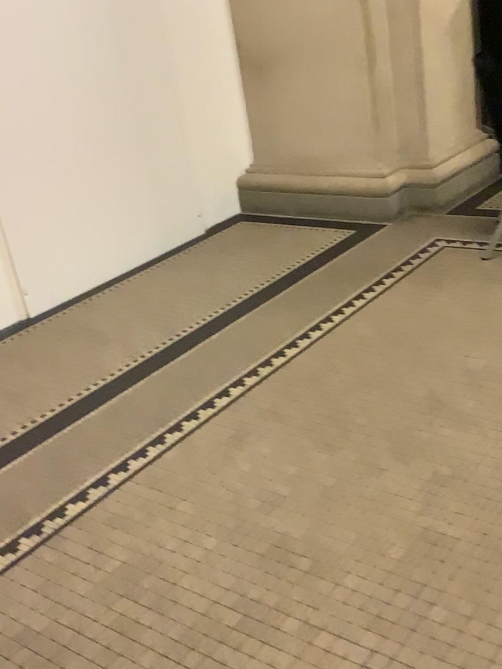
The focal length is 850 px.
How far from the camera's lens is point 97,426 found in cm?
284

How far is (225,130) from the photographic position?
15.7 ft

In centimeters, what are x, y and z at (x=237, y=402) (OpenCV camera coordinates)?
(-4, 23, 283)

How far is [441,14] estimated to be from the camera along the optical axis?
4.32 meters

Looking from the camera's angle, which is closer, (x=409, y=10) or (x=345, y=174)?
(x=409, y=10)

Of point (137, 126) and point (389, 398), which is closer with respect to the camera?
point (389, 398)

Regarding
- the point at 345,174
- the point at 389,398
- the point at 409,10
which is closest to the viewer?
the point at 389,398

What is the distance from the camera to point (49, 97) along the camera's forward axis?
3817 mm

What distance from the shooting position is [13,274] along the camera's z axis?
150 inches

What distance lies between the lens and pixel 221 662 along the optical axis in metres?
1.80

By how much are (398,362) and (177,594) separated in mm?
1227

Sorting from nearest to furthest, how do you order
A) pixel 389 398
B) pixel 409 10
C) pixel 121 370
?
pixel 389 398 < pixel 121 370 < pixel 409 10

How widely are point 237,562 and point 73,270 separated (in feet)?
7.60

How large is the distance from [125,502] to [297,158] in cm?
273

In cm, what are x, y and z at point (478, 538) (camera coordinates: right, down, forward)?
(54, 49, 201)

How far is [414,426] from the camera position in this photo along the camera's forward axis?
2516 millimetres

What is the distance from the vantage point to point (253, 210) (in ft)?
15.9

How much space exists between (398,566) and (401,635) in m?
0.21

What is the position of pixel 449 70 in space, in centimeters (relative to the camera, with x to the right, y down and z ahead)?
(106, -141, 445)

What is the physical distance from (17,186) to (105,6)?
38.6 inches

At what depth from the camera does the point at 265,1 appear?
4394 mm

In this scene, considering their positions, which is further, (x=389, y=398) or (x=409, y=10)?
(x=409, y=10)

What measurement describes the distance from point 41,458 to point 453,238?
86.6 inches
